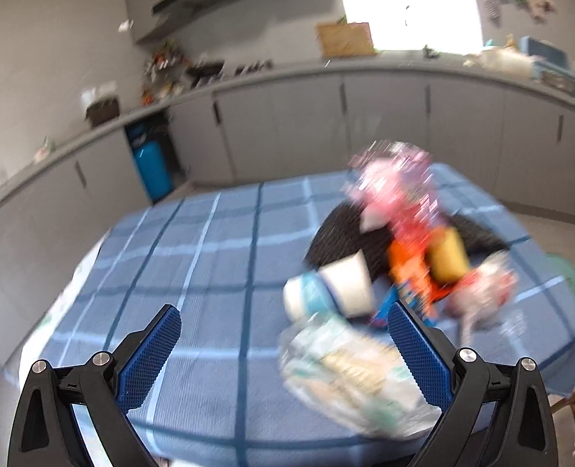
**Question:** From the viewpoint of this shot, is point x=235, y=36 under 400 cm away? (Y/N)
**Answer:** Y

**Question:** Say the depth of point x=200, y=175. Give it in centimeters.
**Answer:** 188 cm

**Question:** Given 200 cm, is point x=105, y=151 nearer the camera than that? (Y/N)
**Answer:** Y

